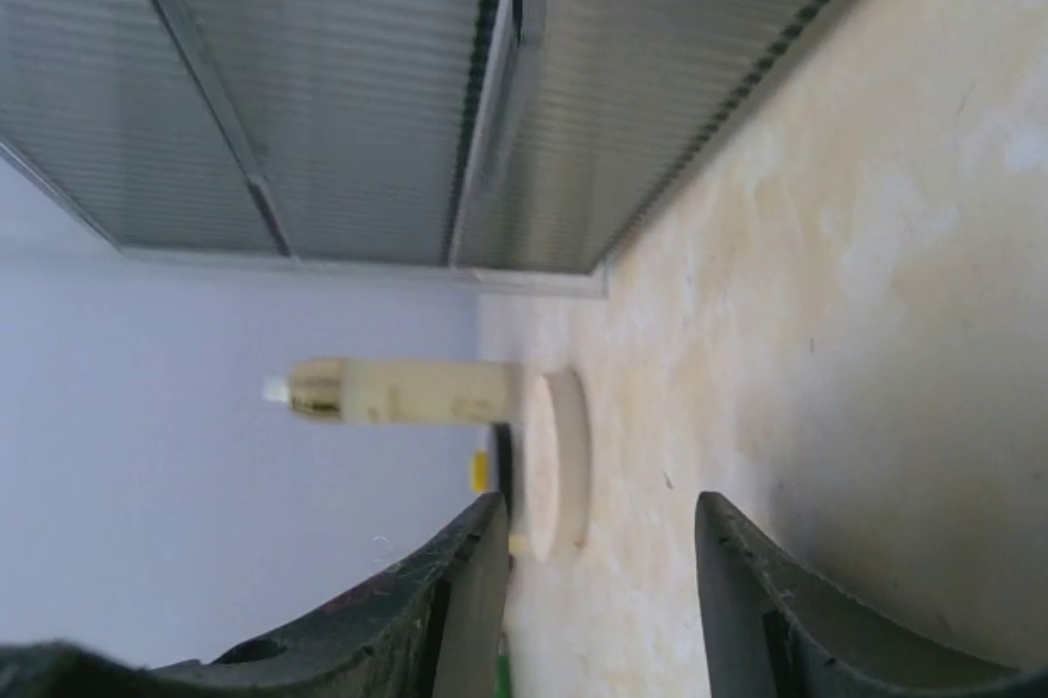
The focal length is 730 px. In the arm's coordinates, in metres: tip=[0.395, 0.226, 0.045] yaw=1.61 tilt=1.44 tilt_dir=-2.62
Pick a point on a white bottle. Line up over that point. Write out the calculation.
White bottle: pixel (357, 391)
Going straight down, the gripper lands at: (747, 507)
Error right in the image ≈ -0.323 m
Error up in the image ≈ 0.089 m
Image right, in the arm's axes = (cos(yaw), sin(yaw)) = (cos(1.61), sin(1.61)) = (-0.039, 0.999)
Image up, in the arm's axes = (-sin(yaw), cos(yaw)) = (-0.999, -0.039)
Move = error right * image right + error up * image up = -0.323 * (-0.039, 0.999) + 0.089 * (-0.999, -0.039) = (-0.076, -0.326) m
Target = tip + move = (0.395, 0.226) + (-0.076, -0.326) = (0.319, -0.100) m
Length of the move = sqrt((-0.076)^2 + (-0.326)^2) = 0.335 m
Lined up to begin with (within 0.02 m)? 0.335 >= 0.02, so no
